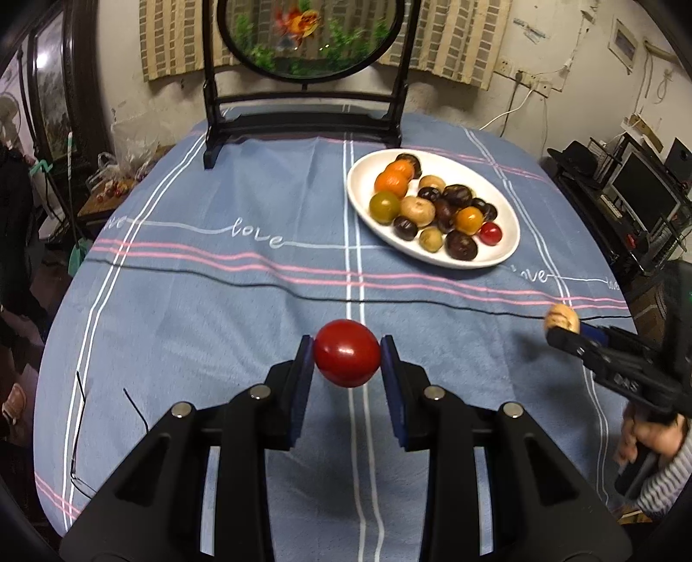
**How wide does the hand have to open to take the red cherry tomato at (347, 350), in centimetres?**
3.1 centimetres

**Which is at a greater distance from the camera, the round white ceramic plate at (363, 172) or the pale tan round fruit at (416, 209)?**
The round white ceramic plate

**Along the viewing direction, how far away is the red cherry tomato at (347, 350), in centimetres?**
11.0 centimetres

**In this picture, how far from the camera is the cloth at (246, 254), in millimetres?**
277 millimetres

